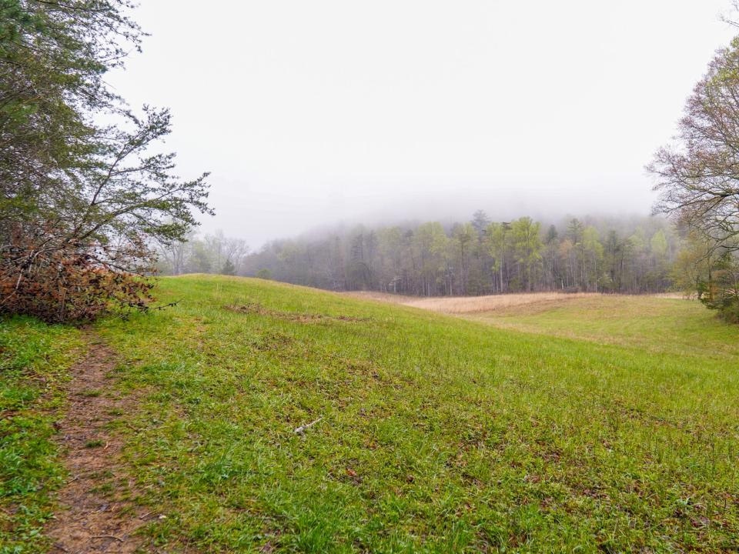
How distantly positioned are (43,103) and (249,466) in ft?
36.3

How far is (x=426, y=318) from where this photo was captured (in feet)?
60.7

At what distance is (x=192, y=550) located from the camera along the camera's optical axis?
293 cm

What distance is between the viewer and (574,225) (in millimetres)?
69188

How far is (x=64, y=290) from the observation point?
790 cm

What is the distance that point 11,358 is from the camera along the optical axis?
5.57m

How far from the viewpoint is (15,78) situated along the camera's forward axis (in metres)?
7.75

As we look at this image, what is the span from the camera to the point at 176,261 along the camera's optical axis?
70.2m

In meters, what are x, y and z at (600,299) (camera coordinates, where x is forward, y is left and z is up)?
(38.44, -28.18, -2.77)

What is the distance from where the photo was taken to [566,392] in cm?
811

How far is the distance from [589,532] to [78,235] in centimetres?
1250

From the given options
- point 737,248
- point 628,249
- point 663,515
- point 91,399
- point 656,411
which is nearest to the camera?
point 663,515

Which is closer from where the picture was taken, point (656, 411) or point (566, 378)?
point (656, 411)

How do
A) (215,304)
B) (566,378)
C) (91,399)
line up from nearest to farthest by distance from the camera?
(91,399), (566,378), (215,304)

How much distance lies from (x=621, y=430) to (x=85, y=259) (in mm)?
13066

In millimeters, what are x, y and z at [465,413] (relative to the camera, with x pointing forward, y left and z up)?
(6566, -1994, -2843)

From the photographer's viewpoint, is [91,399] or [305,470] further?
[91,399]

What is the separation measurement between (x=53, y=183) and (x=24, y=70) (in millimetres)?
2907

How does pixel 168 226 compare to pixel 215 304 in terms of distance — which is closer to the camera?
pixel 168 226

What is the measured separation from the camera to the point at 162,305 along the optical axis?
1210cm

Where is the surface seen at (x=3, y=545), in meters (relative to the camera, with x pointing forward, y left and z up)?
(2.63, 3.05, -2.23)

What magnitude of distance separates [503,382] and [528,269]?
59.0 meters

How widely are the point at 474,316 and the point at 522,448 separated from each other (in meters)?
31.4
